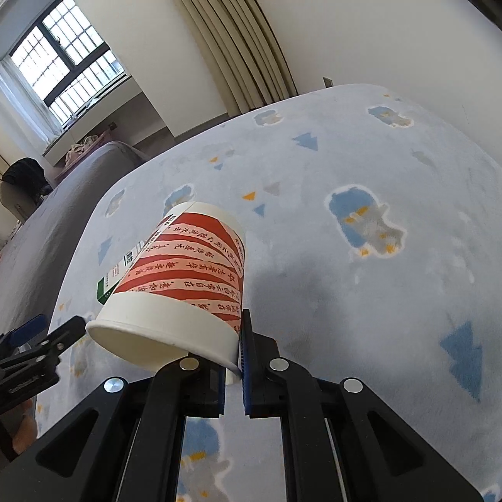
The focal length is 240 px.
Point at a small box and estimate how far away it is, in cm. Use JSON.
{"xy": [107, 285], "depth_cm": 23.3}
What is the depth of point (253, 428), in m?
0.13
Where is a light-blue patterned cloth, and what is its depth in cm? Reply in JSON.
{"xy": [392, 262], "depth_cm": 14.7}
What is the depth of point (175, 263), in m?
0.10
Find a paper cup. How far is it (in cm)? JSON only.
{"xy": [175, 304], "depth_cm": 8.5}
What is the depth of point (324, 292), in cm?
16.1
